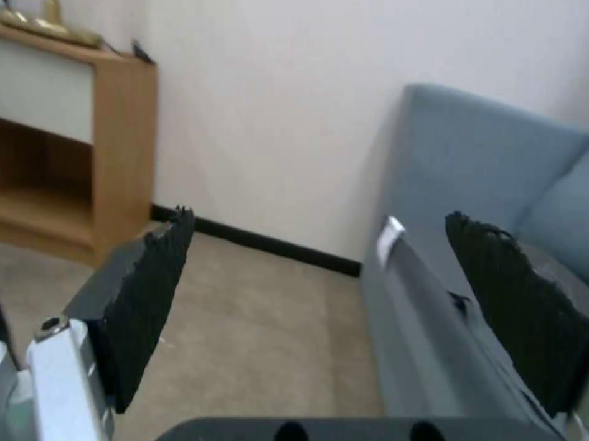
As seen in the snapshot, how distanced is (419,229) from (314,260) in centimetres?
46.6

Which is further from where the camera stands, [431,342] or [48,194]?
[48,194]

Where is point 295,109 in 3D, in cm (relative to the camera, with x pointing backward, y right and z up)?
(-106.8, 0.4, 29.3)

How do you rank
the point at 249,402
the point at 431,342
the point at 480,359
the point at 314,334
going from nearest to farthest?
the point at 480,359 → the point at 431,342 → the point at 249,402 → the point at 314,334

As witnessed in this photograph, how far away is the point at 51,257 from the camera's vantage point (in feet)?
2.80

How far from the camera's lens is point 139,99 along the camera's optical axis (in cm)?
95.0

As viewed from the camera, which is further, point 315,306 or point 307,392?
point 315,306

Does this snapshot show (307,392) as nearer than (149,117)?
Yes

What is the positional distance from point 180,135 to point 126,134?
21.5 centimetres

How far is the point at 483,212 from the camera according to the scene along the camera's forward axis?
3.027 feet

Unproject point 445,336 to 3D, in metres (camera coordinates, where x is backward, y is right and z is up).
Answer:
(-0.499, 0.250, -0.144)

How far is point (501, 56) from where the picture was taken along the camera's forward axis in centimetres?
100.1

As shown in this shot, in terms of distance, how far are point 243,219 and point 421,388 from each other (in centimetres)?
78.7

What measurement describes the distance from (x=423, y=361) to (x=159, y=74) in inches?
40.62

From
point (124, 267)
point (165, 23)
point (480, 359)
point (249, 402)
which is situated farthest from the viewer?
point (165, 23)

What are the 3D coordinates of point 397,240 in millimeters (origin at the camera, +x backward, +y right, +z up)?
(-741, 252, -37)

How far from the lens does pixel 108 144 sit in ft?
2.71

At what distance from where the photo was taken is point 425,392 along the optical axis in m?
0.52

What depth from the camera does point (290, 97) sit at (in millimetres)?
1060

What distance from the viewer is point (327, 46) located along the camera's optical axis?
3.343ft

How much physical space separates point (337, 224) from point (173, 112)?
669 millimetres

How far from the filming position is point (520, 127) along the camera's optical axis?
2.914 feet

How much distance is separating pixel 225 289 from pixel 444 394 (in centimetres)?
64.7
